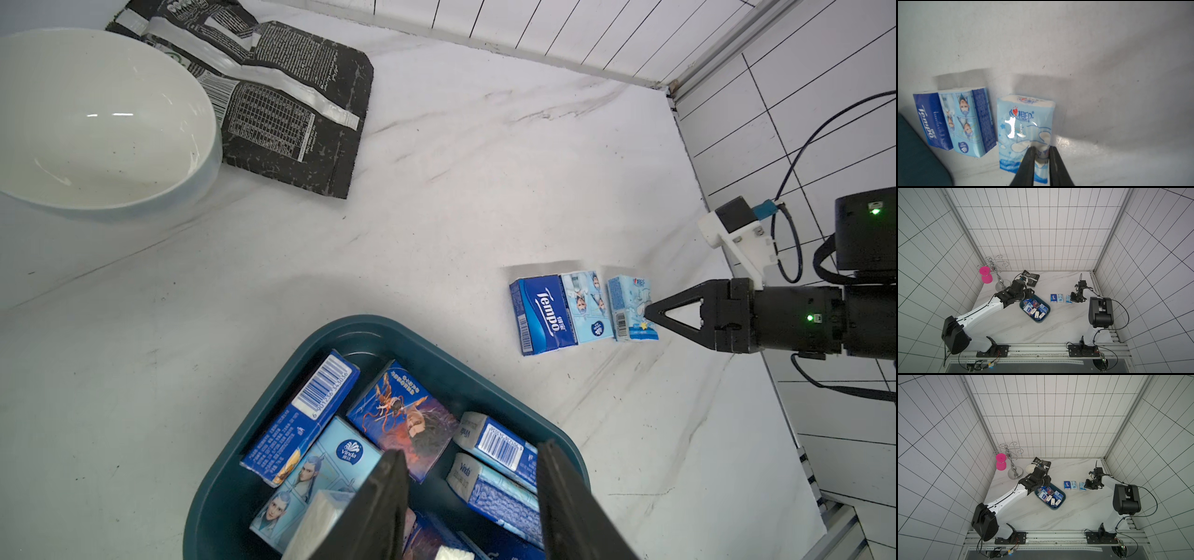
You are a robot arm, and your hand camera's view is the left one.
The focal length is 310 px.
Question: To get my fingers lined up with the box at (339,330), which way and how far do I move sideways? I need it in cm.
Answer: 8.3 centimetres to the left

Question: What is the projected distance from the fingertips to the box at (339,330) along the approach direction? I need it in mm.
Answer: approximately 111 millimetres

